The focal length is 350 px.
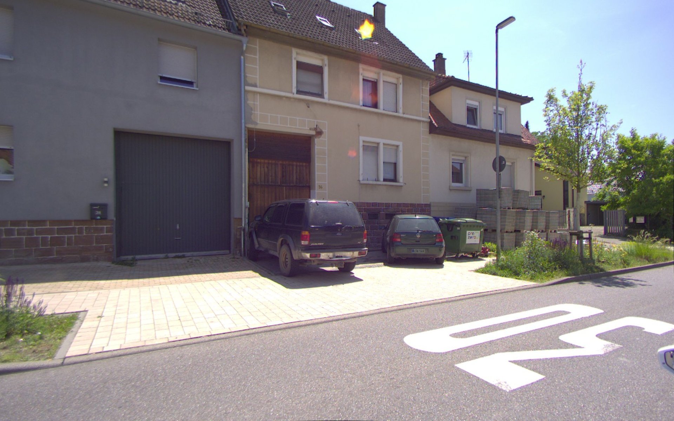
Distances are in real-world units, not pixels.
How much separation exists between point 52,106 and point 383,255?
32.9 feet

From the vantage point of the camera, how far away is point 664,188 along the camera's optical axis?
2100 centimetres

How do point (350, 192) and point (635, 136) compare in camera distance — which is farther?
point (635, 136)

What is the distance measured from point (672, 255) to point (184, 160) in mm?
17128

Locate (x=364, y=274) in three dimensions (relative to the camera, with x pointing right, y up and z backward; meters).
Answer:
(0.59, -1.39, -8.13)

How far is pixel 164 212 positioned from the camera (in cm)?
1056

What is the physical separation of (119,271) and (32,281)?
1581 millimetres

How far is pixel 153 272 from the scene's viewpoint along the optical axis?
26.2 ft

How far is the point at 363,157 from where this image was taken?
45.9ft

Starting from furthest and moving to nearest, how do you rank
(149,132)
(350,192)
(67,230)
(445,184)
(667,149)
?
(667,149), (445,184), (350,192), (149,132), (67,230)

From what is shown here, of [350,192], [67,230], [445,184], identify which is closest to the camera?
[67,230]

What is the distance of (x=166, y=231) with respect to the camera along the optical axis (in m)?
10.6

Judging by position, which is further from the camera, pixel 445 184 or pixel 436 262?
pixel 445 184

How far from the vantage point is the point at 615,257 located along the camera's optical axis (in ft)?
34.5

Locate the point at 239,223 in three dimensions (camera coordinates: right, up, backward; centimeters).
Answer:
(-323, -33, -1118)

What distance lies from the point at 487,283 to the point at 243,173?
787 centimetres

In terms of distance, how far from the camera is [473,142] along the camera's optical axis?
17.1m

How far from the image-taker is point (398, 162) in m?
14.7

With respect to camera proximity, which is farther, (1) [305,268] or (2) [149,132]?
(2) [149,132]

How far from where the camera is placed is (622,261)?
10.3m

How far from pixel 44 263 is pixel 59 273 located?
160cm

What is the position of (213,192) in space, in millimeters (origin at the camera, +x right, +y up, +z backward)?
(-4116, 648, -11338)

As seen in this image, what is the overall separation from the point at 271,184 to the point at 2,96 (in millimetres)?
7176
